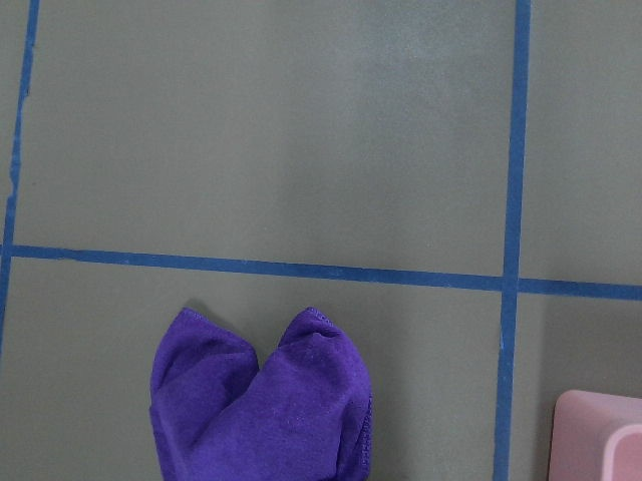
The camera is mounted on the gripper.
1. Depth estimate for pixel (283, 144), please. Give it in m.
0.356 m
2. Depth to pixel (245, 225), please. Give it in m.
0.359 m
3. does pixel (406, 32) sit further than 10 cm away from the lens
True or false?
true
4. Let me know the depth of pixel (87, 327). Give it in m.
0.378 m
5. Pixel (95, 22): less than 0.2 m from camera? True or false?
false
